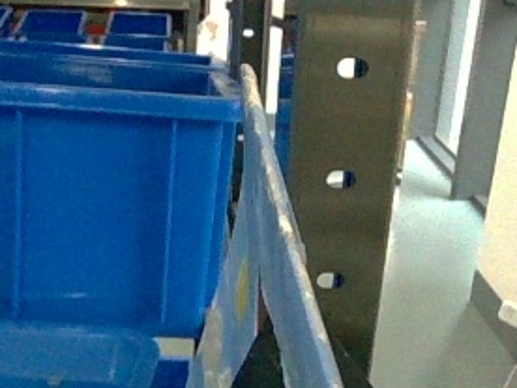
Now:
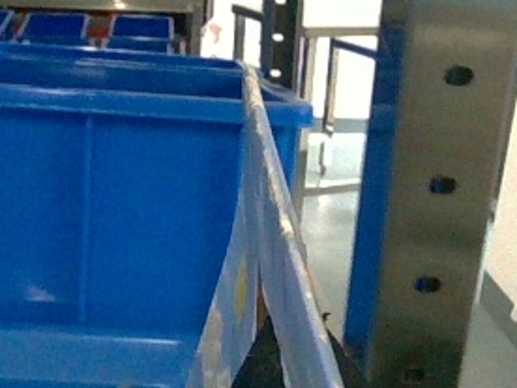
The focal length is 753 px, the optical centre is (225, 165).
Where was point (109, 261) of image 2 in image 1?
[41, 254]
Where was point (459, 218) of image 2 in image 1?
[360, 211]
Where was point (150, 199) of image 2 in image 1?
[82, 193]
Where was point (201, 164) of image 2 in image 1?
[132, 157]
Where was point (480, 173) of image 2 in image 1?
[378, 166]
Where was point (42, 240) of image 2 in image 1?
out of view
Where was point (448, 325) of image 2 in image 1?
[350, 320]
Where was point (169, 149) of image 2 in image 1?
[99, 142]
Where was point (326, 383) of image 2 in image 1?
on the gripper
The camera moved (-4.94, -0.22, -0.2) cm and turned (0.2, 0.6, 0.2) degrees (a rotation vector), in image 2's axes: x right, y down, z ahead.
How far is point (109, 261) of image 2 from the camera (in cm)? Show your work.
In image 1: (41, 254)
Lens distortion: small
Without the rotation = (41, 254) rotated by (-0.2, -0.6, -0.2) degrees = (33, 258)
Disparity in x = 33 - 109 = -76 px
Pixels from centre = 33 - 225 = -192 px
Depth = (focal length × move right - pixels from centre × move ahead) / disparity = (753 × (-4.94) - (-192) × (-0.2)) / (-76) = (-3719.82 - 38.4) / (-76) = -3758.22 / (-76) = 49.5 cm
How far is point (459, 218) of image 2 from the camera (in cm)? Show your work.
In image 1: (360, 211)
Lens distortion: small
Without the rotation = (360, 211) rotated by (-0.2, -0.6, -0.2) degrees = (352, 213)
Disparity in x = 352 - 459 = -107 px
Pixels from centre = 352 - 225 = 127 px
Depth = (focal length × move right - pixels from centre × move ahead) / disparity = (753 × (-4.94) - 127 × (-0.2)) / (-107) = (-3719.82 - (-25.4)) / (-107) = -3694.42 / (-107) = 34.5 cm
